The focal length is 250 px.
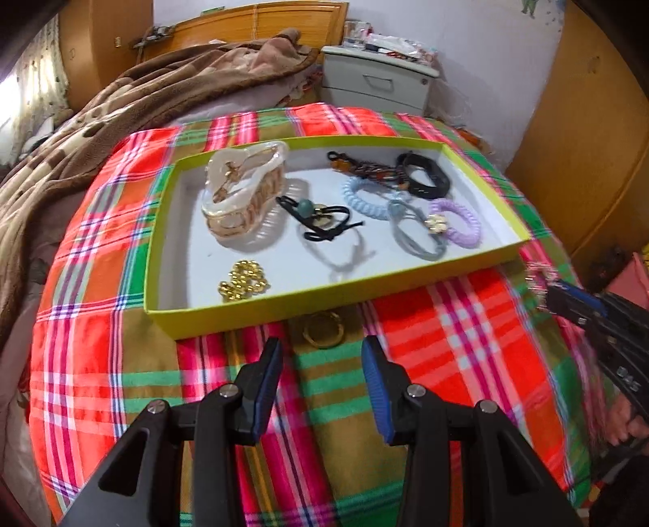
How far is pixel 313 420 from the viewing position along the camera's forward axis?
11.2cm

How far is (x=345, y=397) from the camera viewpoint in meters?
0.119

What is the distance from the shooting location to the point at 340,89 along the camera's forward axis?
70.6 cm

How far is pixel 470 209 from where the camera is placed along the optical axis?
0.216 meters

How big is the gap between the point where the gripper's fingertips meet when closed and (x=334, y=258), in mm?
58

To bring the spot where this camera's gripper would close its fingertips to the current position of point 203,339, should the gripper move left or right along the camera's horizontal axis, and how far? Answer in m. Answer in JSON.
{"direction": "left", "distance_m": 0.067}

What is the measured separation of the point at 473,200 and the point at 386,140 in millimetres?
109

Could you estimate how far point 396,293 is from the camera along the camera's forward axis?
15.6 centimetres

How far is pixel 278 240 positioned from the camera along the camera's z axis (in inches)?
6.60

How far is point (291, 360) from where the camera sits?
0.129m

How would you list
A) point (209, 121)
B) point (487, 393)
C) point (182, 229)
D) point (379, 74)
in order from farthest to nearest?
point (379, 74) → point (209, 121) → point (182, 229) → point (487, 393)

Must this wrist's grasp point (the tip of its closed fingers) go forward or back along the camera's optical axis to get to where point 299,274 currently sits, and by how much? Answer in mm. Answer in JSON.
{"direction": "forward", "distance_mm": 24}

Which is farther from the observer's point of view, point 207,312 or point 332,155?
point 332,155

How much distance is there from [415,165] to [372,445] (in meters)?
0.264

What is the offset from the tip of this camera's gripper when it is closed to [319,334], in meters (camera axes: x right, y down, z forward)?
(-0.001, -0.003, 0.008)

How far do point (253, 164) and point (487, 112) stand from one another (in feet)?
4.517

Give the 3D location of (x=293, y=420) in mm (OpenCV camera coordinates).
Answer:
(-14, 72, 111)

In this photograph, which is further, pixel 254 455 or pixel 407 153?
pixel 407 153

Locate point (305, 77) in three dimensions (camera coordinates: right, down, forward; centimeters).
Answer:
(-5.9, -73.3, 69.0)

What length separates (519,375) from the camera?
12.8 cm

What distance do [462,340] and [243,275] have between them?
0.479ft

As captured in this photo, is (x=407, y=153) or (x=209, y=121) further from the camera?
(x=209, y=121)

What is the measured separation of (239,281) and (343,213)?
9.4 cm

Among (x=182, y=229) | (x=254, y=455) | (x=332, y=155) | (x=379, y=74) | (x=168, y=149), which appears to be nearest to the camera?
(x=254, y=455)

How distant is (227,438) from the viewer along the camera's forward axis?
0.186ft

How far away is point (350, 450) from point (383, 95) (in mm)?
957

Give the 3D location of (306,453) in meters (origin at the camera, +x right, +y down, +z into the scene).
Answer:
(-0.008, 0.087, 0.102)
